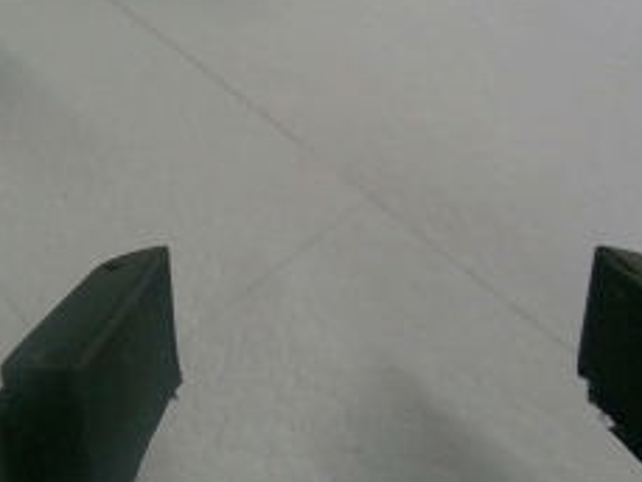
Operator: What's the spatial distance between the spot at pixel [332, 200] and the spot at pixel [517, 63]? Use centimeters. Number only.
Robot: 9
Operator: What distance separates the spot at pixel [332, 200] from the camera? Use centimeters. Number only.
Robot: 18
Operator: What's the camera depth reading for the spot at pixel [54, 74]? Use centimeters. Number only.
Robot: 21
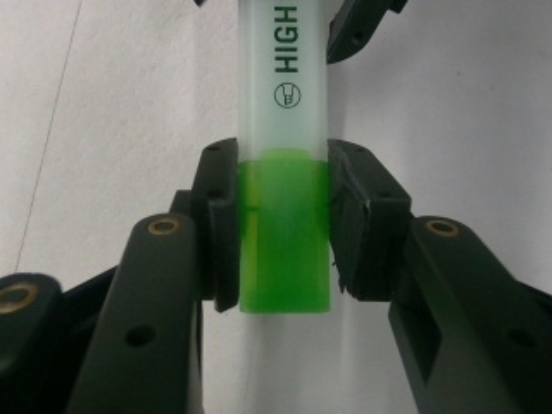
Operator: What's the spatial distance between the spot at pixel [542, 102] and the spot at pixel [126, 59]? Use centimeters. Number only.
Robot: 16
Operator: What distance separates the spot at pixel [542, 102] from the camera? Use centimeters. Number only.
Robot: 15
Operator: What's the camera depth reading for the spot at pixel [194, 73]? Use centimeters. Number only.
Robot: 15
